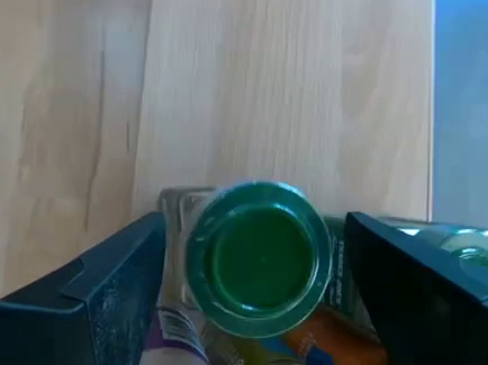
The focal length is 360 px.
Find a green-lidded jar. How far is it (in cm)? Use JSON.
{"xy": [259, 245], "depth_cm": 10.3}
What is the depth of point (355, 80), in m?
0.238
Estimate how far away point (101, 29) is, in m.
0.242
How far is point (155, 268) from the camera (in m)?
0.094
